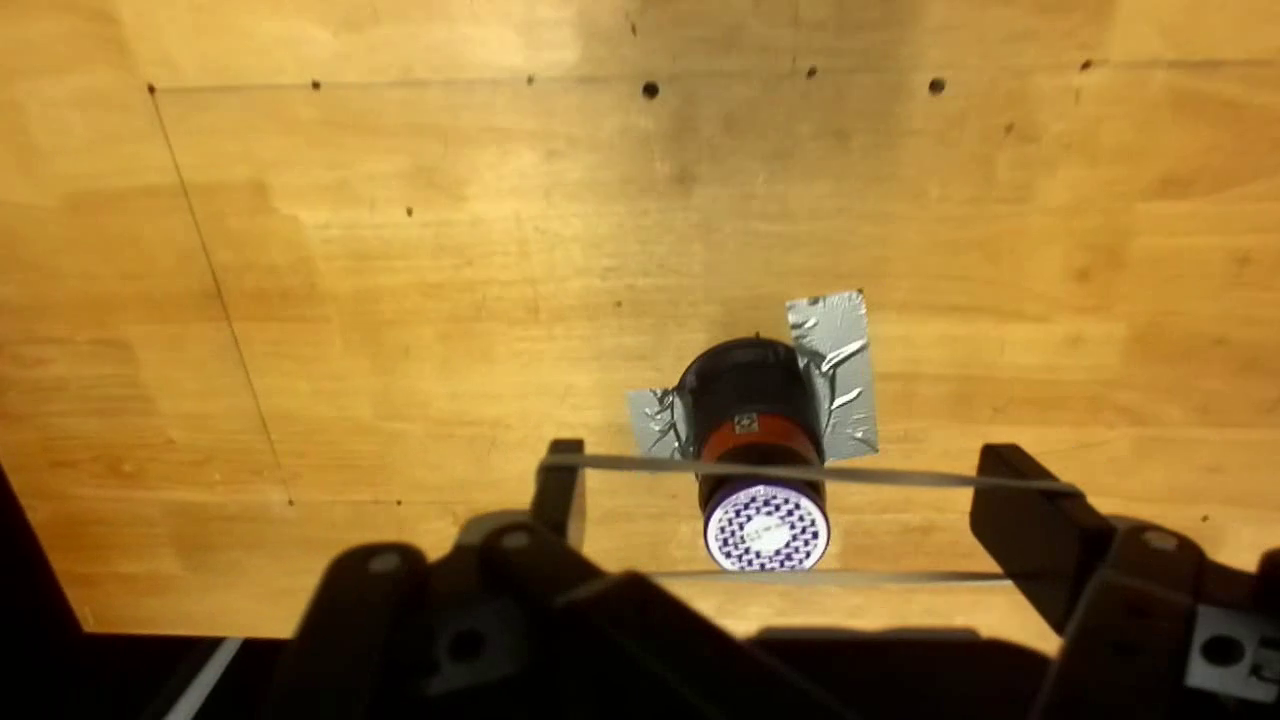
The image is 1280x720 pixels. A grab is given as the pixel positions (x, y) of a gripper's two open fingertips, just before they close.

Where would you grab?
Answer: [[690, 529], [756, 414]]

